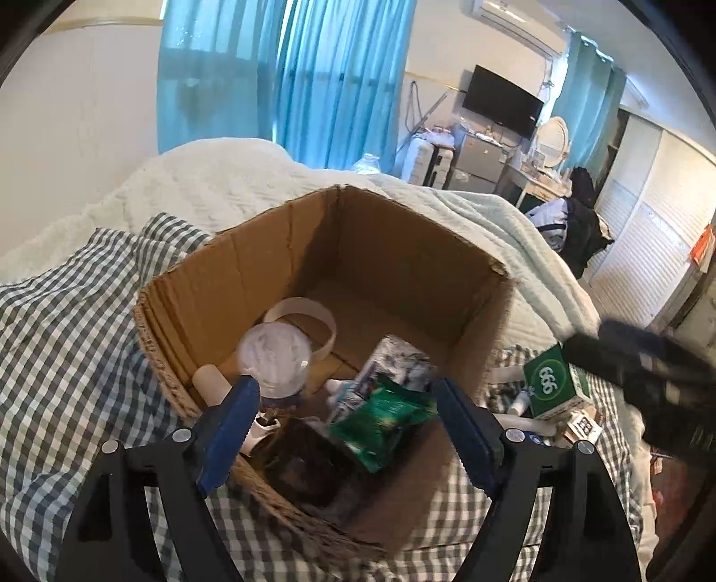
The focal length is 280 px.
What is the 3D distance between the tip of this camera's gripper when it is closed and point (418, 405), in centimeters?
9.5

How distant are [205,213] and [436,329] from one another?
428 mm

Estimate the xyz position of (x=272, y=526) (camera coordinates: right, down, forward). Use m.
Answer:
(-0.063, 0.183, 0.162)

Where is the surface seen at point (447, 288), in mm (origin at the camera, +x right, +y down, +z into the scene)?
(112, -17, 302)

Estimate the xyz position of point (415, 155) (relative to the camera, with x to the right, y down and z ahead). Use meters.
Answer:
(0.459, -1.040, 1.681)

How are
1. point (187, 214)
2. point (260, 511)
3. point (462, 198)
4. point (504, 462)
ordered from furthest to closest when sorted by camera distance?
point (462, 198) → point (187, 214) → point (260, 511) → point (504, 462)

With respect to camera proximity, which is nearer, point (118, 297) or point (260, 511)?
point (260, 511)

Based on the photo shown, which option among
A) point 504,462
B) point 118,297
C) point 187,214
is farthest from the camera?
point 187,214

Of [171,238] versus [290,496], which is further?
[171,238]

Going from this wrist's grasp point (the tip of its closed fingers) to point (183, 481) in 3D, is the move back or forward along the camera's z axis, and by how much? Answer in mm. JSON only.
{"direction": "back", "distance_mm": 82}

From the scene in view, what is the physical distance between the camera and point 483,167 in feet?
5.58

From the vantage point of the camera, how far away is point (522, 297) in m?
0.47

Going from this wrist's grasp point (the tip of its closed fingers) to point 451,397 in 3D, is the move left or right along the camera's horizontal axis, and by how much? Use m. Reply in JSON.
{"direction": "right", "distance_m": 0.038}

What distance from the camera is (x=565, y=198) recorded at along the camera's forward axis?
1376 mm

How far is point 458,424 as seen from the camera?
8.4 cm

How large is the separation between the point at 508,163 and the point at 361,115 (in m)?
1.29

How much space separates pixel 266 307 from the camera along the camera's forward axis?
29.9 centimetres

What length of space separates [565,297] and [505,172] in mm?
1936

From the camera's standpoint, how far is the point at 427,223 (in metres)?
0.27

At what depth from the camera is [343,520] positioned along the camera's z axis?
0.567 feet

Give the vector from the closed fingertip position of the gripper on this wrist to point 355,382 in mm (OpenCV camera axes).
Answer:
(5, 33, 99)

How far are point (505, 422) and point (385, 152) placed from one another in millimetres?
2186

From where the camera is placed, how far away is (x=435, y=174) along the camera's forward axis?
1739 mm

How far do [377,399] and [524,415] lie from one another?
0.26 m

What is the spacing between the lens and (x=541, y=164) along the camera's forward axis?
176.3cm

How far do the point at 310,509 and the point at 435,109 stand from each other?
94.33 inches

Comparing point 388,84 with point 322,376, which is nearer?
point 322,376
